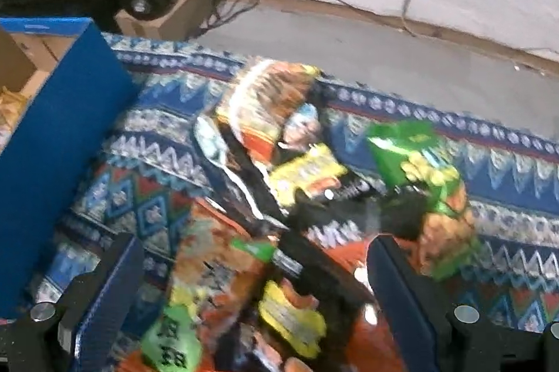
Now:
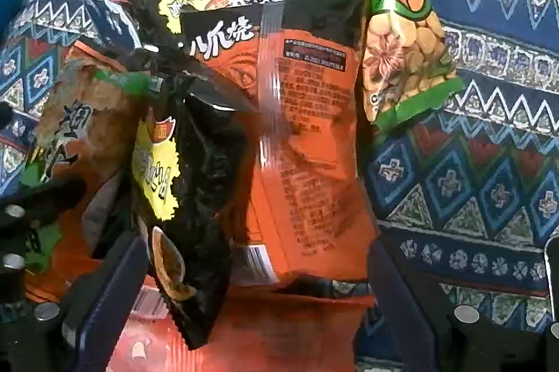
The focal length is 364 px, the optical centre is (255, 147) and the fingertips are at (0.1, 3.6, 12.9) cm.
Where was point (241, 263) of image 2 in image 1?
out of view
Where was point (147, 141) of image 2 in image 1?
[286, 304]
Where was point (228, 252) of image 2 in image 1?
[337, 371]
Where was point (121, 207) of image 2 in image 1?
[238, 331]
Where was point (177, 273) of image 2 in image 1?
out of view
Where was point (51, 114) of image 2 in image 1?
[190, 265]
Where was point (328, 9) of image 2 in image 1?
[406, 216]
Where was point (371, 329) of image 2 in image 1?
out of view
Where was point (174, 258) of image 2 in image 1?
out of view
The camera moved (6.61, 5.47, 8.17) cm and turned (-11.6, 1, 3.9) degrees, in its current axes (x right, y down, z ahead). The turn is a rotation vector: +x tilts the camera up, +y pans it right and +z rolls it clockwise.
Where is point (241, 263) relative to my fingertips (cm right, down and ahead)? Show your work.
Match in image 1: out of view, so can't triangulate
Depth by eye ≈ 14.3 cm
Right of the camera ≈ -0.6 cm
Down from the camera ≈ 4.7 cm
From the fingertips = (right, down, depth) - fingertips = (-0.6, 4.7, 14.3) - (0.1, 3.6, 12.9) = (-0.7, 1.1, 1.4) cm
Between the fingers? maybe
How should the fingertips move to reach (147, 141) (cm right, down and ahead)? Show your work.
Match in image 1: (286, 304)
Lens distortion: small
Corrected for the turn = (286, 304) rotated by (11.6, -1, -3.9) degrees = (285, 220)
Shift in x = 285 - 147 = 138 px
Pixels from centre = 285 - 255 = 30 px
Depth = (focal length × move right - pixels from centre × move ahead) / shift = (364 × 6.61 - 30 × 8.17) / 138 = (2406.04 - 245.1) / 138 = 2160.94 / 138 = 15.7 cm
Right of the camera = (x - centre x) × depth / focal length = (147 - 255) × 15.7 / 364 = -4.7 cm
Down from the camera = (y - centre y) × depth / focal length = (141 - 147) × 15.7 / 364 = -0.3 cm
From the fingertips = (right, down, depth) - fingertips = (-4.7, -0.3, 15.7) - (0.1, 3.6, 12.9) = (-4.8, -3.9, 2.8) cm
Between the fingers? no
